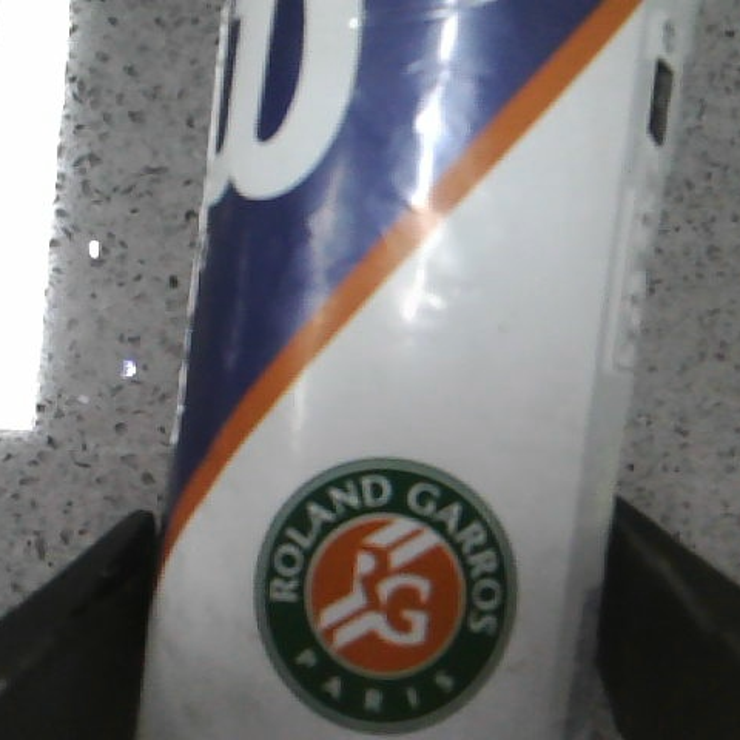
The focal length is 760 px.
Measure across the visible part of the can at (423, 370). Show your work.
Actual size ≈ 5.0 cm
Opposite edges: (187, 342), (628, 395)
Apparent size = √((628 − 187)² + (395 − 342)²) = 444 px
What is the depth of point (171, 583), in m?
0.083
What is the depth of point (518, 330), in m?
0.078
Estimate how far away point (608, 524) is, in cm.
8.8
